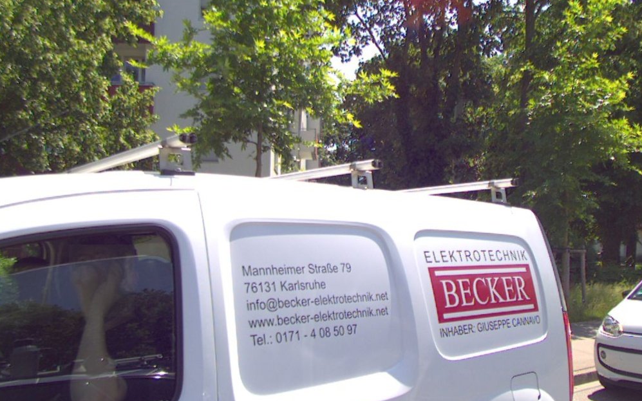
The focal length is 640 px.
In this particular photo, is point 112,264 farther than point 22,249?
Yes

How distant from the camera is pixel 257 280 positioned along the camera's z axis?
2.06 metres

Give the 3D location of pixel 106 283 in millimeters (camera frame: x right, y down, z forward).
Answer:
(-672, 252, 1996)

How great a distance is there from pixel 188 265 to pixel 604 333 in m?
6.03

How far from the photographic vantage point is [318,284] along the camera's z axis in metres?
2.24

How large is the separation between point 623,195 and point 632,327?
19.8 m

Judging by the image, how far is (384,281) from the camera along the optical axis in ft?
8.09

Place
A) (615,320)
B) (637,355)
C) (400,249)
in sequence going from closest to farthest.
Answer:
(400,249)
(637,355)
(615,320)

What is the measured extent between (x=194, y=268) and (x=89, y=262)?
1.31 feet

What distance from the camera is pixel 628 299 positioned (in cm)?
704

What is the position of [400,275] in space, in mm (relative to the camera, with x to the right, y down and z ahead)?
(317, 290, 2519)

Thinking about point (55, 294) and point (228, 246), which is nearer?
point (55, 294)

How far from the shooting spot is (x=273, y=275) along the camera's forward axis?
2.10 metres

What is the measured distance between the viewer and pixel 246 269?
2080 millimetres

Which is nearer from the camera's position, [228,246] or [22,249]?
[22,249]

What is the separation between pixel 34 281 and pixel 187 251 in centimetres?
44

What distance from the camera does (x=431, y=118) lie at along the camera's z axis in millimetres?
17088

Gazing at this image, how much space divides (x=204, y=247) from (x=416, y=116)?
14.8 m

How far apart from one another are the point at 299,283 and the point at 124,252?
0.61 meters

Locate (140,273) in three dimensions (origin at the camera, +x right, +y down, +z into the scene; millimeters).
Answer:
(-584, 230, 2057)

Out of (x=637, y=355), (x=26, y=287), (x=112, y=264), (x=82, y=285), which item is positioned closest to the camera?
(x=26, y=287)

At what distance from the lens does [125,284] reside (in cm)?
201

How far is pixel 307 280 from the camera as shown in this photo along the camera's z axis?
2.19m
